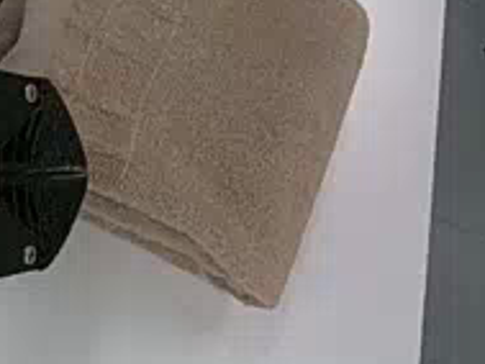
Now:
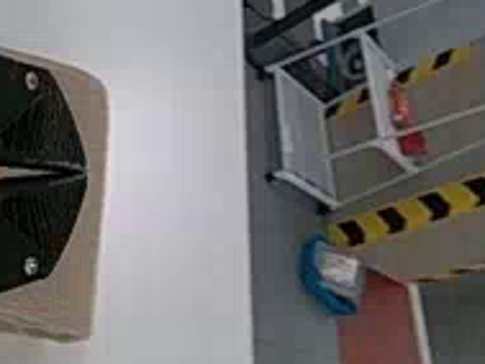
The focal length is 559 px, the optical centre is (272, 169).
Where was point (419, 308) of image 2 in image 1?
out of view
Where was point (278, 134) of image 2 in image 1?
out of view
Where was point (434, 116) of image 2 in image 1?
out of view
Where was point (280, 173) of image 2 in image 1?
out of view
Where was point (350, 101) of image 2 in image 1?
out of view
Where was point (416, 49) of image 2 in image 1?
out of view
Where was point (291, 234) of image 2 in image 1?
out of view
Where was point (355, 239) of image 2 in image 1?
out of view
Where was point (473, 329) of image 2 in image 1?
out of view
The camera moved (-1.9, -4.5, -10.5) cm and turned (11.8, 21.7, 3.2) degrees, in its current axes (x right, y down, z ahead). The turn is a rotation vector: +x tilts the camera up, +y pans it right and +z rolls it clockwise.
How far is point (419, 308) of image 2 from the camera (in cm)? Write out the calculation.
Match in image 1: out of view, so can't triangulate
Depth by eye: about 306.7 cm
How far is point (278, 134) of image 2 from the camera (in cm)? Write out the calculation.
Match in image 1: out of view, so can't triangulate
Depth by eye: about 240.4 cm
